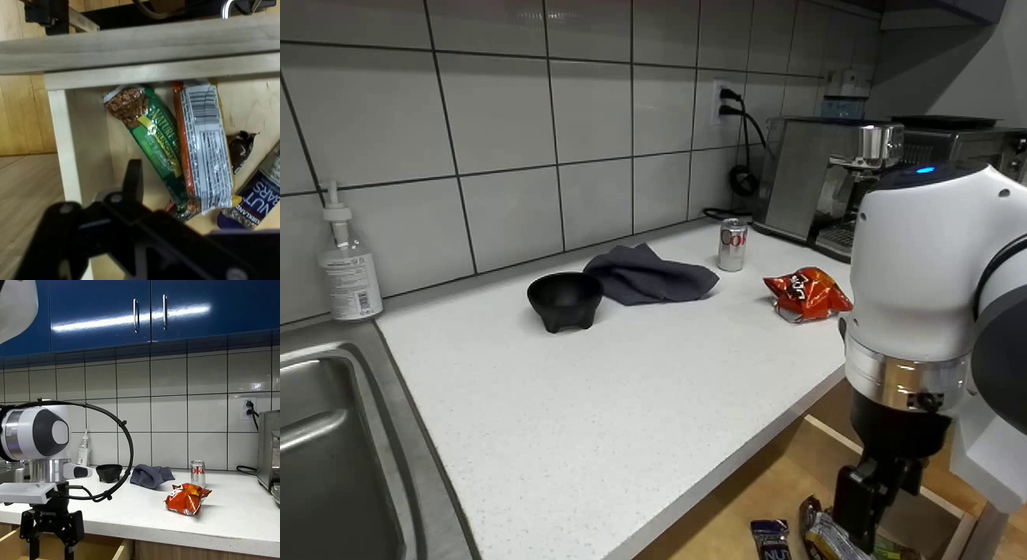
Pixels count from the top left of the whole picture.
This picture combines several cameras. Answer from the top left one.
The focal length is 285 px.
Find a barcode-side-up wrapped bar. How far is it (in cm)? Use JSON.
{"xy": [208, 147], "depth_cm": 23.8}
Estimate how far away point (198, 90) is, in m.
0.24
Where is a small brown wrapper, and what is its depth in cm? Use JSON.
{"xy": [239, 149], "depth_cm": 27.3}
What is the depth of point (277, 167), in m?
0.28
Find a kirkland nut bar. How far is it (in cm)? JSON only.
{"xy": [274, 174], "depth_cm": 28.2}
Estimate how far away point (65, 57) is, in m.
0.19
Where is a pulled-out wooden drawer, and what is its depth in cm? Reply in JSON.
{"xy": [66, 155], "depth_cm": 21.4}
